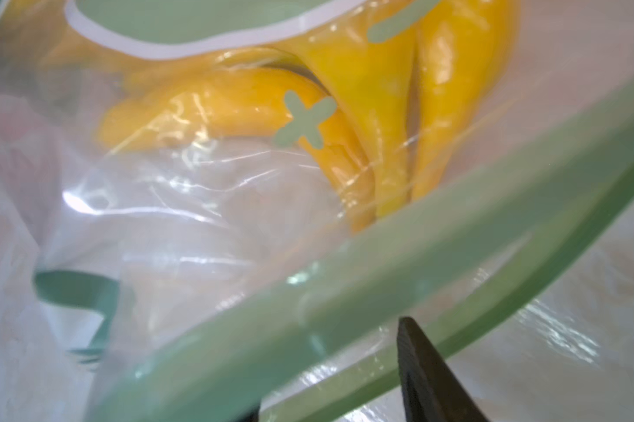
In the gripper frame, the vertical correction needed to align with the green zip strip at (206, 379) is 7.2 cm down.
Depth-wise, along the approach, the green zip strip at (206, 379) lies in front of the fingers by 2.9 cm.
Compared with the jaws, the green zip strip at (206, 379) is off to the left.
